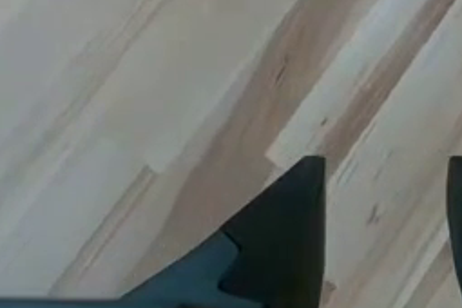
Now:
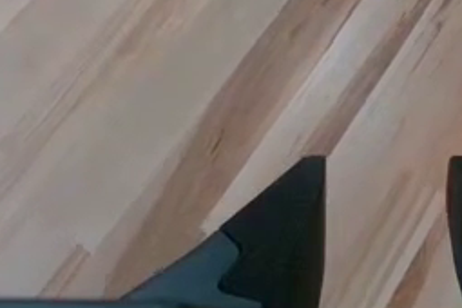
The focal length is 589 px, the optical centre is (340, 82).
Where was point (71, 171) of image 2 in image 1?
[140, 93]
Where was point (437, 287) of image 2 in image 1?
out of view
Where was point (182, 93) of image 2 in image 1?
[247, 19]
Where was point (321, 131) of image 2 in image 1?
[387, 61]
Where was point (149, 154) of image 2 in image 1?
[215, 79]
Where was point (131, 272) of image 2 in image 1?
[198, 193]
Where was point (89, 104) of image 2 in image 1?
[157, 27]
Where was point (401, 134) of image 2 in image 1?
out of view
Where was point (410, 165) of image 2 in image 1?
out of view
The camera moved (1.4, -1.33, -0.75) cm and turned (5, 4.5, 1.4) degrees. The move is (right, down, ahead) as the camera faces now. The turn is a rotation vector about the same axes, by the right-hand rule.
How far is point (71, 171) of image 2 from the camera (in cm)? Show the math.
Match in image 1: (140, 93)
Lens distortion: small
With the camera's turn undone = (140, 93) rotated by (-5, -4.5, -1.4) degrees = (86, 151)
Parallax in y = 151 − 171 = -20 px
Pixels from centre = 151 − 82 = 69 px
Depth = (focal length × move down − pixels from centre × move ahead) ÷ parallax = (589 × (-1.33) − 69 × (-0.75)) ÷ (-20) = (-783.37 − (-51.75)) ÷ (-20) = -731.62 ÷ (-20) = 36.6 cm
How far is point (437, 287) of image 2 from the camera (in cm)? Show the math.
Match in image 1: out of view, so can't triangulate
Depth by eye ≈ 40.7 cm
